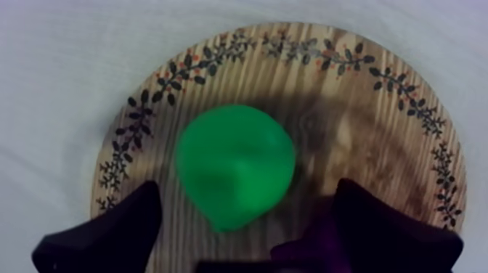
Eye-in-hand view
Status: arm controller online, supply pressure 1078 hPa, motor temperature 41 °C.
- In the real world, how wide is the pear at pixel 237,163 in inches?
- 2.6 inches
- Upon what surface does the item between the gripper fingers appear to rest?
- A round wooden board with a leafy border.
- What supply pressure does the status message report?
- The reported supply pressure is 1078 hPa.
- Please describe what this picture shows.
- The picture shows a green, pear-shaped object on a round wooden board decorated with leaves, with dark gripper fingers at the lower left and lower right.
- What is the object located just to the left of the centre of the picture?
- It is a smooth green object shaped like a pear.
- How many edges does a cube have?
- A cube has twelve edges.
